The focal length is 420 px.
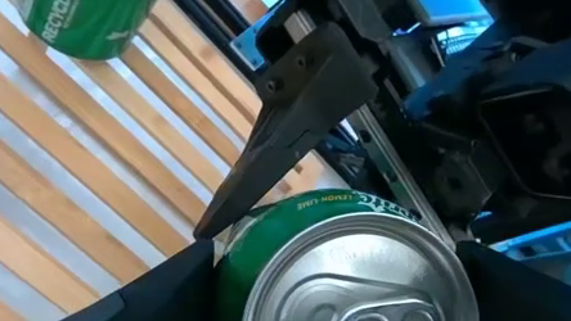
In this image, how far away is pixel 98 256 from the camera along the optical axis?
0.194 meters

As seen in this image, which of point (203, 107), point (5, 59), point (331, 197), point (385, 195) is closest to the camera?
point (331, 197)

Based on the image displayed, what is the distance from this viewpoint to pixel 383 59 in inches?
5.85

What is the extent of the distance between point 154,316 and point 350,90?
0.100 metres

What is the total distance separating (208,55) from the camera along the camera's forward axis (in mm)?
311

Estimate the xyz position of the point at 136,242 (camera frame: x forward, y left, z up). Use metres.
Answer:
(0.217, 0.079, -0.043)

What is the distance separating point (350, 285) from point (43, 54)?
218mm

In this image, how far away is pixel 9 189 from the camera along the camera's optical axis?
184 mm

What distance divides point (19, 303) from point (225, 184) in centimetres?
10.8

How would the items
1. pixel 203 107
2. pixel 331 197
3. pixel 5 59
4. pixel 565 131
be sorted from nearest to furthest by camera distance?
1. pixel 331 197
2. pixel 565 131
3. pixel 5 59
4. pixel 203 107

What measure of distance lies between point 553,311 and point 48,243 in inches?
7.77

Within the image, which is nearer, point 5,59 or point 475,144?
point 475,144

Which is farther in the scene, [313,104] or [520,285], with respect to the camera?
[313,104]

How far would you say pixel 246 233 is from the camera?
0.310ft

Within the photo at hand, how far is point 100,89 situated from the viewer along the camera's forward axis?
0.240 meters

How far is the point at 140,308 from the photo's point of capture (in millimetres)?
67

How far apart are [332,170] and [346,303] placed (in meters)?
0.551

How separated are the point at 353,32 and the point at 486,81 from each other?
5.4 cm

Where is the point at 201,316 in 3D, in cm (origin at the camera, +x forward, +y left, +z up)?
(8.8, 1.8, -3.4)

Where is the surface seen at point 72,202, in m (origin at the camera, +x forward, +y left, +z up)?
(0.199, 0.104, -0.020)

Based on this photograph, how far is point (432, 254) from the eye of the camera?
0.087 m

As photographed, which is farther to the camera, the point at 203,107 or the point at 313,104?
the point at 203,107

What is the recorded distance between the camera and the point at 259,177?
0.140m
